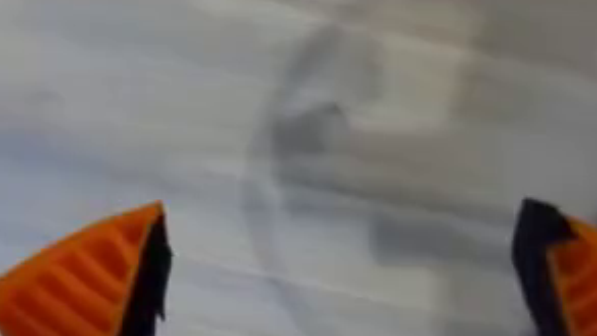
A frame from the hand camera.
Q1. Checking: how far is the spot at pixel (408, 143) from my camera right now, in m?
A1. around 0.387 m

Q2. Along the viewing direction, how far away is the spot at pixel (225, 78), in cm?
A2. around 39.1 cm

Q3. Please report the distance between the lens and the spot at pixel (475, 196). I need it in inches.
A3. around 15.3 in

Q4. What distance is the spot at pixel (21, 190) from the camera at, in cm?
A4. around 41.5 cm

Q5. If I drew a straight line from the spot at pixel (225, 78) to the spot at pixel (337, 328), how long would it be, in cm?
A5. around 15.1 cm

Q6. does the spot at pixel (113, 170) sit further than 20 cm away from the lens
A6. yes

